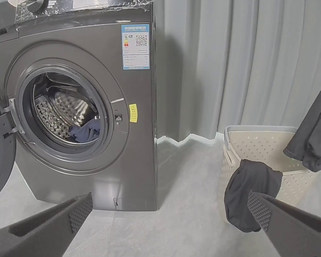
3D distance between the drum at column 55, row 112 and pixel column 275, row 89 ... 1.42m.
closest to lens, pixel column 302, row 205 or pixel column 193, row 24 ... Pixel column 302, row 205.
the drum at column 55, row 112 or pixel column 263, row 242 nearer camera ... Pixel column 263, row 242.
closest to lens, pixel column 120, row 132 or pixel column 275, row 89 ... Pixel column 120, row 132.
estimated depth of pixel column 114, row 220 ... 0.67m.
